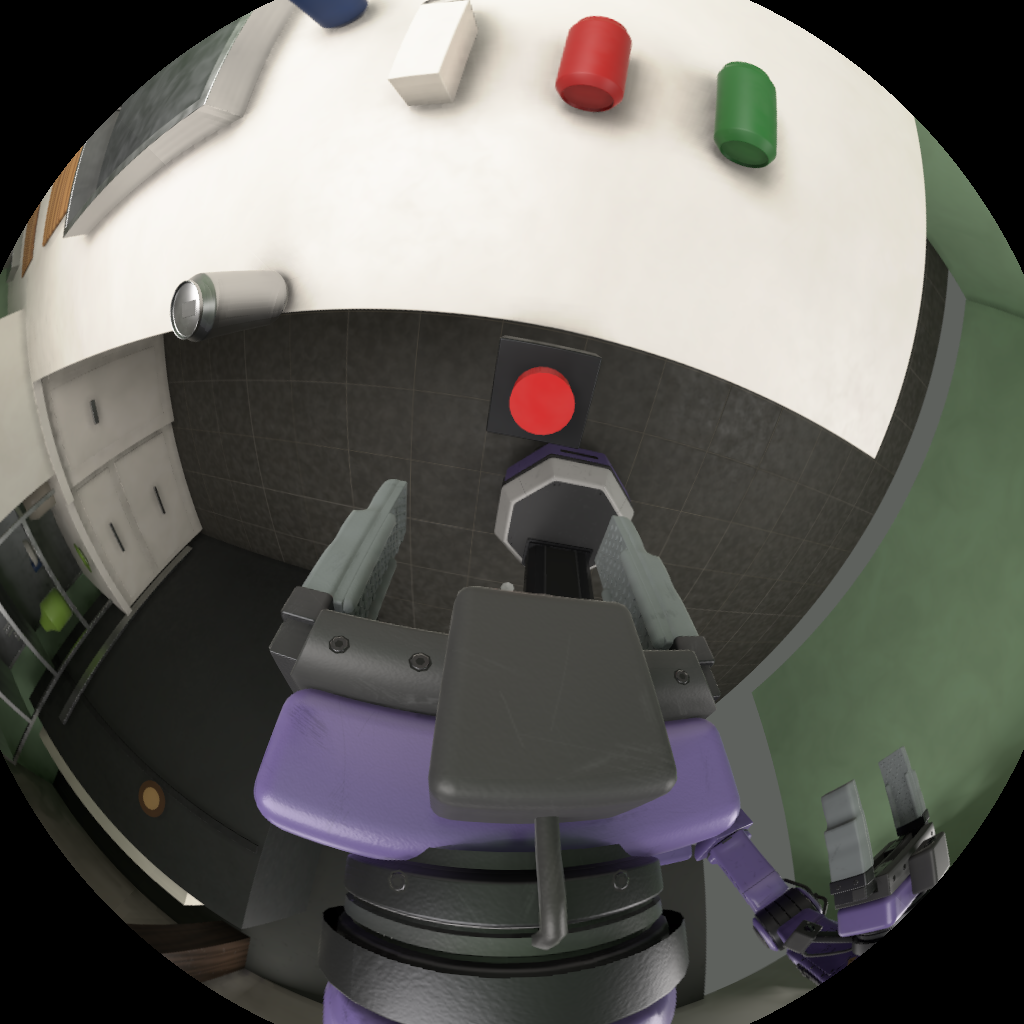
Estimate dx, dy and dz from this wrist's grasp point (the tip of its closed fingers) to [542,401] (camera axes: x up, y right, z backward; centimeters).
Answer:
(9.3, 2.6, -10.0)

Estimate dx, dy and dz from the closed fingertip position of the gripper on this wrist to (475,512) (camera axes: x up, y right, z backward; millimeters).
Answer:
(3, -158, -1329)

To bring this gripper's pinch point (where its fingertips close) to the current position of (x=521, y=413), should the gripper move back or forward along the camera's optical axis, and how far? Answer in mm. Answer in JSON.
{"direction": "forward", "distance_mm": 107}

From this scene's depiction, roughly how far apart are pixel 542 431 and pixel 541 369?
0.052 m

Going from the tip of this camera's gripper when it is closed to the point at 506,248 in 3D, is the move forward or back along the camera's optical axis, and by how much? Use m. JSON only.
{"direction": "forward", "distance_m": 0.085}

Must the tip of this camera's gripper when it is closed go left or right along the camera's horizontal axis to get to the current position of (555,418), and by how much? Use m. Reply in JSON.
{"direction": "right", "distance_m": 0.037}

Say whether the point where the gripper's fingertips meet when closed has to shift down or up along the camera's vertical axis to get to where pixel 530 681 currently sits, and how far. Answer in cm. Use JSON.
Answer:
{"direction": "down", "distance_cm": 1.7}

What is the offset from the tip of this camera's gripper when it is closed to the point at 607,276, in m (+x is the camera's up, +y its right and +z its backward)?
(0.219, 0.089, -0.091)

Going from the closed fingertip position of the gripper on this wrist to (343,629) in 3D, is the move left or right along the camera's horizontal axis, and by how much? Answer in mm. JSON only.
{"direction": "left", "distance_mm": 34}

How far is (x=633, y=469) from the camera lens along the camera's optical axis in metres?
1.313

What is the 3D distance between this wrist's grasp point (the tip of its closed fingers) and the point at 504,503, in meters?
1.040

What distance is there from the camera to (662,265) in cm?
23.5

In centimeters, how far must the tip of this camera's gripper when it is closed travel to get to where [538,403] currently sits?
13.9

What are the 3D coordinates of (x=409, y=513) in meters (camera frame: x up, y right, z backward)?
(-0.007, -0.472, -1.521)

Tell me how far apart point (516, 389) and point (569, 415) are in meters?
0.047

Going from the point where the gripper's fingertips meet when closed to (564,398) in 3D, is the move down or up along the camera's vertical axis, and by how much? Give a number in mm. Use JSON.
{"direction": "up", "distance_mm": 95}

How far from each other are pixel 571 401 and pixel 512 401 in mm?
47

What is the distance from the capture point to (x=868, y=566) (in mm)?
1449

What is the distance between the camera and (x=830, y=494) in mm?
1248

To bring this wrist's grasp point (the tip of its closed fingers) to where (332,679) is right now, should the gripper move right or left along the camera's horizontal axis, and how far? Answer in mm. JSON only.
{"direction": "left", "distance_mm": 33}
